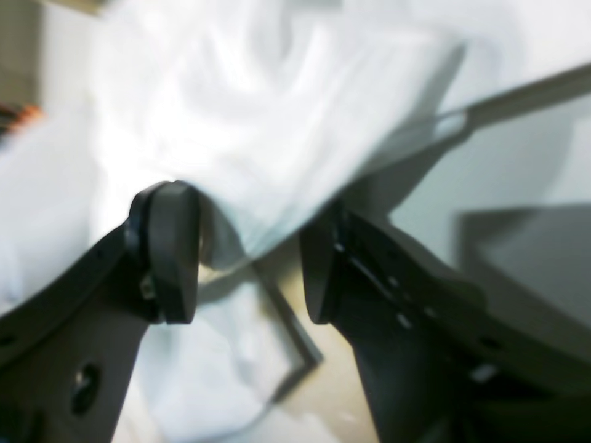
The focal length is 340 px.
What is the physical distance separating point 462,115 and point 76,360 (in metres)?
0.10

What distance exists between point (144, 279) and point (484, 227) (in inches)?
3.43

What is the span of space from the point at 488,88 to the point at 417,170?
0.03m

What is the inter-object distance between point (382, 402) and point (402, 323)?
0.075 ft

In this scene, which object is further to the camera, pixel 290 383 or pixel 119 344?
pixel 290 383

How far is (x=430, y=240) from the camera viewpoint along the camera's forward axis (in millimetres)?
99

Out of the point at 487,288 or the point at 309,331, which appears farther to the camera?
the point at 309,331

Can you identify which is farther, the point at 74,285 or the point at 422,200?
the point at 422,200

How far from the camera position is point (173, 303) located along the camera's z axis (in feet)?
0.28

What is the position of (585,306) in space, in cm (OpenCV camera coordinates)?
(6.1, 1.8, 7.6)

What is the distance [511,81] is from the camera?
0.09 meters

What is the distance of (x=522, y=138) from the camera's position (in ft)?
0.28

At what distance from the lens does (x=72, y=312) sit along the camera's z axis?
0.06m

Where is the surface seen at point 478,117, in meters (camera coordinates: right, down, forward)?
(0.047, -0.027, 0.091)

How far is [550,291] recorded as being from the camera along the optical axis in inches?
3.18

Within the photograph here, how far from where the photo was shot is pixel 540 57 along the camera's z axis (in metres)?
0.08

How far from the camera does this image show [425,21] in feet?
0.31

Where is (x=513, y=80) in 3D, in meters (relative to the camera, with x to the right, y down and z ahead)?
(0.052, -0.034, 0.086)

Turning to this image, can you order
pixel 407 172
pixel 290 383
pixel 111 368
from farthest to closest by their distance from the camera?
pixel 290 383 → pixel 407 172 → pixel 111 368

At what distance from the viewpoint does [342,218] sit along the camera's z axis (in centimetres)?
8.8

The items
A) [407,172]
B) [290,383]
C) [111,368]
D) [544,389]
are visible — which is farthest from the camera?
[290,383]

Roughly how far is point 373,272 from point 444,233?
3.4 cm
